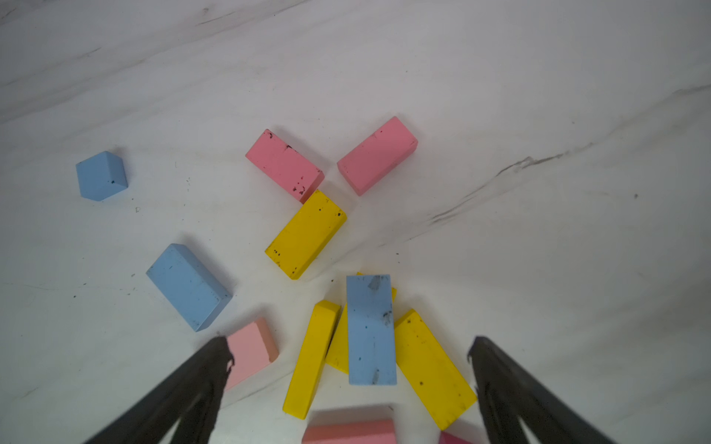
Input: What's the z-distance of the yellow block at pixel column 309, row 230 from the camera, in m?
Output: 0.188 metres
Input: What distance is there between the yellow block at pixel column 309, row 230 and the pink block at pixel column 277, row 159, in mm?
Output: 62 millimetres
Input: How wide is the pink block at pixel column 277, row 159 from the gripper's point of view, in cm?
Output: 2.8 centimetres
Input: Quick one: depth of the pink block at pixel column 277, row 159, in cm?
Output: 20.3 centimetres
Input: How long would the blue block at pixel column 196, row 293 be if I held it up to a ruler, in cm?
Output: 6.2 centimetres
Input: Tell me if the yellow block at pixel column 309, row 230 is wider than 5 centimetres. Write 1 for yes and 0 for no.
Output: 0
